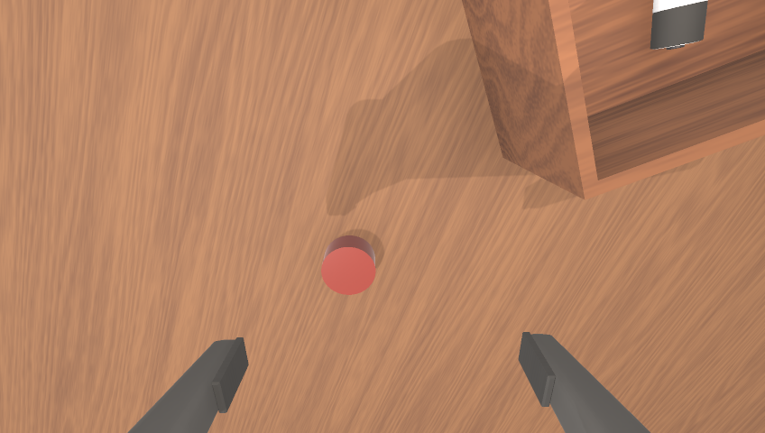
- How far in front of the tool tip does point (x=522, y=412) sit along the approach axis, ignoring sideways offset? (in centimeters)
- Approx. 9 cm.
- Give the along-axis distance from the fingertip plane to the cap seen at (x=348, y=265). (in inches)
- About 3 in.
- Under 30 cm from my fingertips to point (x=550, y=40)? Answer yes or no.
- Yes
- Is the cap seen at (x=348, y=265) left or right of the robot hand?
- I'm going with left.
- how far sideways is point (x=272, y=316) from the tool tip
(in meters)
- 0.07 m left, roughly.
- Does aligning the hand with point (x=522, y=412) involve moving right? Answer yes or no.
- Yes
